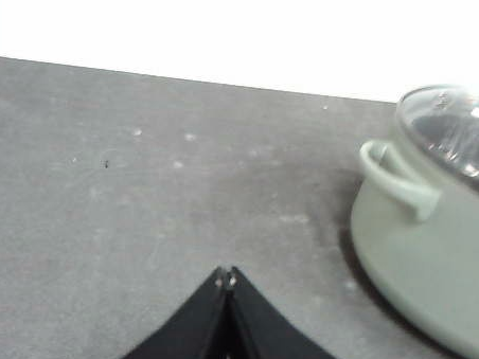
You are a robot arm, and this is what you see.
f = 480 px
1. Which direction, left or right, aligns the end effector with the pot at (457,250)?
right
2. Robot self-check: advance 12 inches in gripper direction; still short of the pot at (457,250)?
no
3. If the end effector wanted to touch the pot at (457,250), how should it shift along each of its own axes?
right: 6.0 inches / down: 3.1 inches / forward: 6.7 inches
